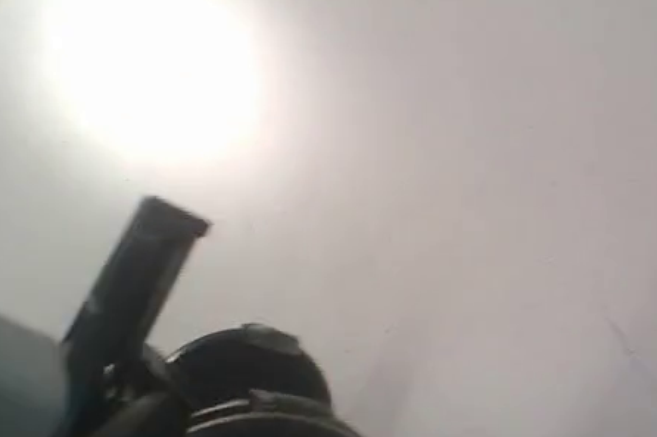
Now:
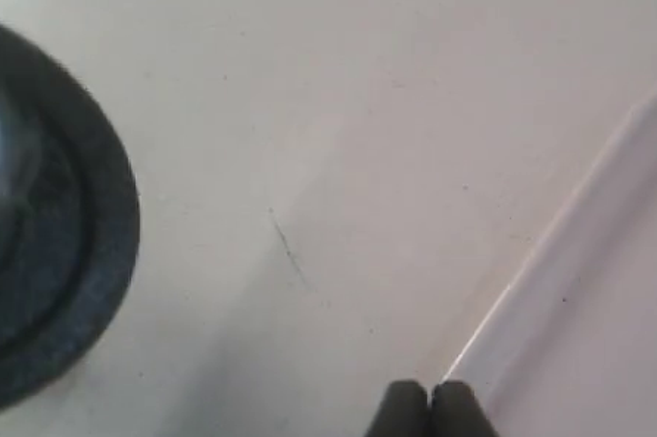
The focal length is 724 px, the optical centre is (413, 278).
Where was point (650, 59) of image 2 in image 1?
out of view
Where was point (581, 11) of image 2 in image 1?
out of view
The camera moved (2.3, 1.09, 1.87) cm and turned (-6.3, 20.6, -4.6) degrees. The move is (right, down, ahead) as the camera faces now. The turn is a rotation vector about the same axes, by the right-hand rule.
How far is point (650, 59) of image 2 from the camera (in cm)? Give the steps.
Match in image 1: out of view, so can't triangulate
Depth by eye ≈ 32.2 cm
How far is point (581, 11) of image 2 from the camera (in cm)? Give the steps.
Match in image 1: out of view, so can't triangulate
Depth by eye ≈ 33.5 cm
